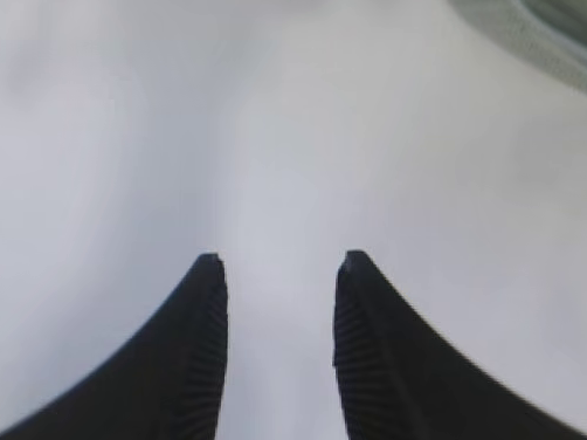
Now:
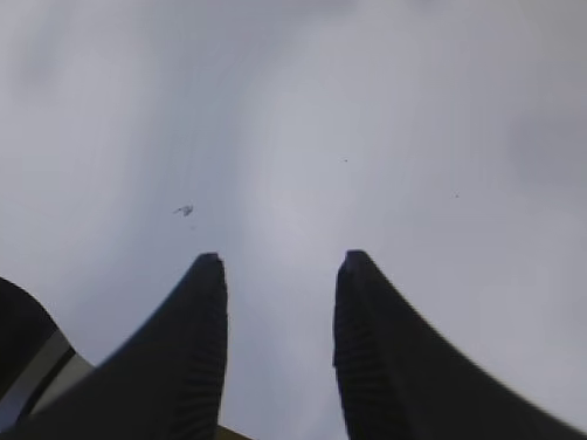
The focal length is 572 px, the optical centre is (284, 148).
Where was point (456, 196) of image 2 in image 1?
hidden
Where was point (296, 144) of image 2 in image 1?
[238, 364]
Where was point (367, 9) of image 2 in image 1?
[295, 246]
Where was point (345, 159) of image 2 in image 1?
[283, 374]
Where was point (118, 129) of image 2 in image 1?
[74, 360]
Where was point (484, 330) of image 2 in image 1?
out of view
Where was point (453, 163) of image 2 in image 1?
hidden
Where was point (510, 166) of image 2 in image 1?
hidden
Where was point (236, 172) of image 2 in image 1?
hidden
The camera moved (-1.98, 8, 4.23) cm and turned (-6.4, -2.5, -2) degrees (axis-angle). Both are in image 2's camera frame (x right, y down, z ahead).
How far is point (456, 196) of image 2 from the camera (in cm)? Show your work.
Match in image 1: hidden, so can't triangulate
Estimated depth: about 28.0 cm
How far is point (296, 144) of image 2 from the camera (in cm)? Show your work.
Match in image 1: (238, 364)
Lens distortion: small
With the camera's turn undone = (238, 364) rotated by (6.4, 2.5, 2) degrees = (258, 292)
Shift in y = 292 - 144 = 148 px
Pixels from centre = 292 - 148 = 144 px
Depth = (focal length * move down - pixels from centre * move ahead) / shift = (572 * 8 - 144 * 4.23) / 148 = (4576 - 609.12) / 148 = 3966.88 / 148 = 26.8 cm
